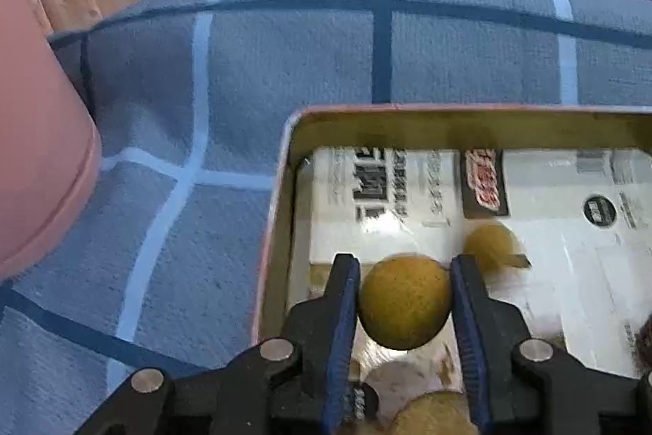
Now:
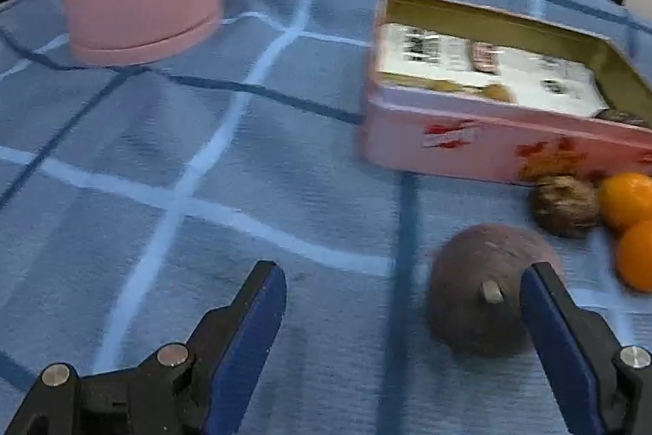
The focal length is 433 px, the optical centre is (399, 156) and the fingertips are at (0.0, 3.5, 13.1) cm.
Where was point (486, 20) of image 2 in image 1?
[482, 119]
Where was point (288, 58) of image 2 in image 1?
[171, 261]
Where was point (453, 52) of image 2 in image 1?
[431, 181]
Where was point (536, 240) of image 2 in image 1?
out of view
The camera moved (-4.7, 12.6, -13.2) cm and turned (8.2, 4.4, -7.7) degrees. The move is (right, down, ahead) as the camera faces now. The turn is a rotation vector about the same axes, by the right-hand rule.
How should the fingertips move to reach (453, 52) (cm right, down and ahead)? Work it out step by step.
Match in image 1: (431, 181)
Lens distortion: small
Corrected for the turn = (431, 181) rotated by (-8.2, -4.4, 7.7) degrees = (390, 246)
Disparity in y = 246 - 52 = 194 px
Pixels from centre = 246 - 156 = 90 px
Depth = (focal length × move down - pixels from centre × move ahead) / disparity = (433 × 12.6 - 90 × (-13.2)) / 194 = (5455.8 - (-1188)) / 194 = 6643.8 / 194 = 34.2 cm
Right of the camera ≈ 4.3 cm
Down from the camera ≈ -8.5 cm
From the fingertips = (right, down, depth) - fingertips = (4.3, -8.5, 34.2) - (0.0, 3.5, 13.1) = (4.3, -12.0, 21.1) cm
Between the fingers? no
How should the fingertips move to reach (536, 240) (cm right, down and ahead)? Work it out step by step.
Match in image 1: out of view, so can't triangulate
Depth ≈ 14.4 cm
Right of the camera ≈ 4.8 cm
Down from the camera ≈ 2.9 cm
From the fingertips = (right, down, depth) - fingertips = (4.8, 2.9, 14.4) - (0.0, 3.5, 13.1) = (4.8, -0.6, 1.3) cm
Between the fingers? maybe
